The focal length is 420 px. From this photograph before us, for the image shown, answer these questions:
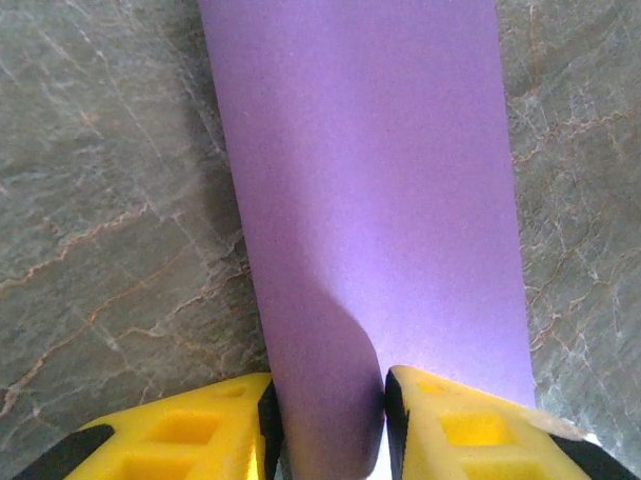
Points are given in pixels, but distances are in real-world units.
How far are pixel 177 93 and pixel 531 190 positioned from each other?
108 mm

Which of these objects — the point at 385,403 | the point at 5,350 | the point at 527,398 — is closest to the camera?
the point at 5,350

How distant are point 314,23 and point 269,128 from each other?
0.02m

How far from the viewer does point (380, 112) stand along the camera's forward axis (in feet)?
0.31

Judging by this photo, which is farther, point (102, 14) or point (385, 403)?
point (385, 403)

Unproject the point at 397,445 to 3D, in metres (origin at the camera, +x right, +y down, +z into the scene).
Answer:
(0.015, 0.041, 0.082)

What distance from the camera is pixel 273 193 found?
8.1cm

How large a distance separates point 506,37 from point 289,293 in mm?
100

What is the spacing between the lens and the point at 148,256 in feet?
0.26

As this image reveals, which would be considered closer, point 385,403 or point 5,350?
point 5,350

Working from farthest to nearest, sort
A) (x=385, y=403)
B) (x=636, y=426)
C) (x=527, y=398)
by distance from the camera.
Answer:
(x=636, y=426) → (x=527, y=398) → (x=385, y=403)

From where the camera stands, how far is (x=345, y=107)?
89 millimetres

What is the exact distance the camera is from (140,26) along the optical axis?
0.08m

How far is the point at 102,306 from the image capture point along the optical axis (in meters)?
0.08

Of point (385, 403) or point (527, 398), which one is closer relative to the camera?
point (385, 403)

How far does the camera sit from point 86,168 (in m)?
0.07

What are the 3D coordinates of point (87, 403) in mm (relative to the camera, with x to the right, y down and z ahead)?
(-44, 31, 77)

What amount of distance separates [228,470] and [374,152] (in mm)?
69

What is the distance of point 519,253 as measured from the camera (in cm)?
12.9

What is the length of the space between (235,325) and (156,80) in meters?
0.05

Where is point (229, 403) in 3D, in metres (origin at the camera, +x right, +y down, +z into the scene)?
(-0.017, 0.030, 0.076)

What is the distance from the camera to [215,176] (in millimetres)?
85

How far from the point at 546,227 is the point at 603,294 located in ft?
0.15
